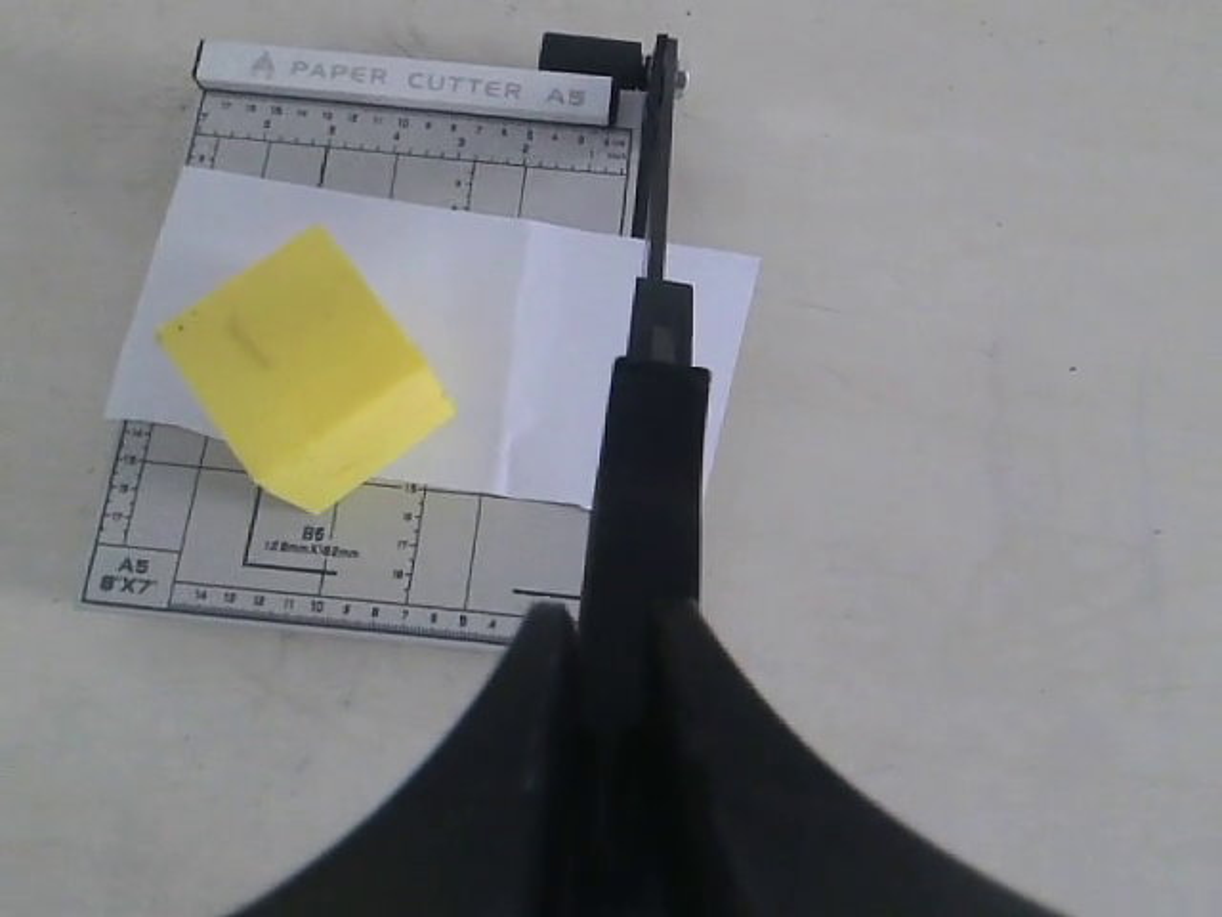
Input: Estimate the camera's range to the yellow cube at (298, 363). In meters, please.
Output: ~0.279 meters
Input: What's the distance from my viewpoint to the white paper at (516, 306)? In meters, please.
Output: ~0.347 meters
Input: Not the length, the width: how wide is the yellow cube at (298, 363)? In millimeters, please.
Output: ~59 millimeters
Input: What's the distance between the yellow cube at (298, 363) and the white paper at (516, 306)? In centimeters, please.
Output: ~9.2 centimeters
